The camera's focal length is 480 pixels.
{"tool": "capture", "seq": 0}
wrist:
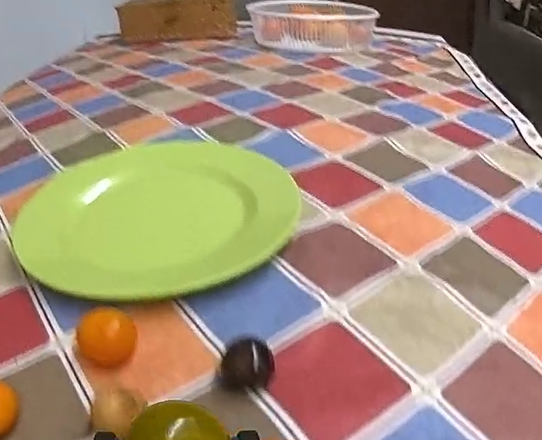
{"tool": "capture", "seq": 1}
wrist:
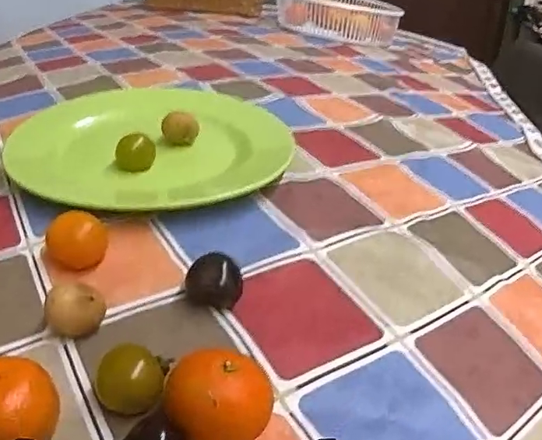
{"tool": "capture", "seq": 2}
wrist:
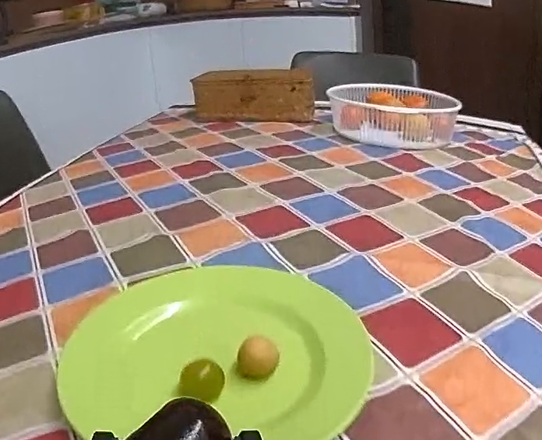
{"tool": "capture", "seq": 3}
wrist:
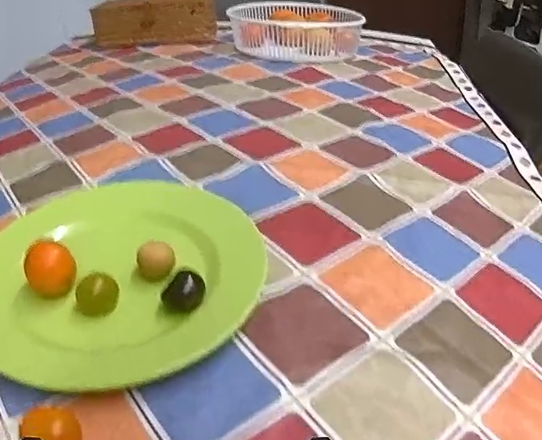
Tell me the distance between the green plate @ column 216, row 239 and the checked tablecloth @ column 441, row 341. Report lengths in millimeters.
176 millimeters.
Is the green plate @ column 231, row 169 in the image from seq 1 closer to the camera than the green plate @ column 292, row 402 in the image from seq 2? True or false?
False.
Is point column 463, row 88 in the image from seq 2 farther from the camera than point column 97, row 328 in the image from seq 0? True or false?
True.
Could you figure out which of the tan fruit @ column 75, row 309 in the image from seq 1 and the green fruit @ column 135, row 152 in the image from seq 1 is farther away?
The green fruit.
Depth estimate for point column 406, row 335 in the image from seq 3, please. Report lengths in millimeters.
302 millimeters.
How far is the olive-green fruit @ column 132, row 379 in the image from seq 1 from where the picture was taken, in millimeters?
167 millimeters.
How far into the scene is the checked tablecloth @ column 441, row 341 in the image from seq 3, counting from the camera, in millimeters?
300 millimeters.
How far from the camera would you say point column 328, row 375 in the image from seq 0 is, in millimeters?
246 millimeters.
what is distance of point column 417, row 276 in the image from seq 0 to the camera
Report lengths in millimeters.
319 millimeters.
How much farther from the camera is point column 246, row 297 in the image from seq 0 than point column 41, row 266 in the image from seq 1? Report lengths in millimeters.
52 millimeters.
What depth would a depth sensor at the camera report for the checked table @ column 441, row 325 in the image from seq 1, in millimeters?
249 millimeters.
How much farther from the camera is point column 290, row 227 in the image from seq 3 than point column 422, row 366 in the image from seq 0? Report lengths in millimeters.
142 millimeters.
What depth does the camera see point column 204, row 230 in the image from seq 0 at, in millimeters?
351 millimeters.
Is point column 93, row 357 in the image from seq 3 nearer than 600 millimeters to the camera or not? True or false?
True.
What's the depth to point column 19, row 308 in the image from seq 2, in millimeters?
403 millimeters.
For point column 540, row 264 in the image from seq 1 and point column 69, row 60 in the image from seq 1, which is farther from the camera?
Point column 69, row 60 in the image from seq 1.
